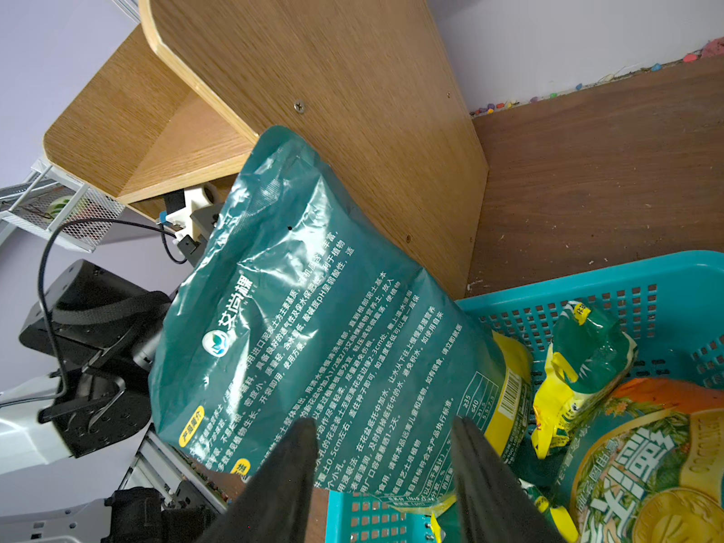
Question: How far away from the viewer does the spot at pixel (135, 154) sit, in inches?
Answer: 15.3 inches.

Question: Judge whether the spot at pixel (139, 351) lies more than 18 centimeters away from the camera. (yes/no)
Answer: Yes.

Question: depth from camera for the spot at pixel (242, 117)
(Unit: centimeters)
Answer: 17.6 centimeters.

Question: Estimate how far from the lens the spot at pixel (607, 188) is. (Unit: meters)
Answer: 0.377 meters.

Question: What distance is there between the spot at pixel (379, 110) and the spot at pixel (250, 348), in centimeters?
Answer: 21.0 centimeters.

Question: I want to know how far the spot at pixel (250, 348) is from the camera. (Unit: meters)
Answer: 0.203 meters.

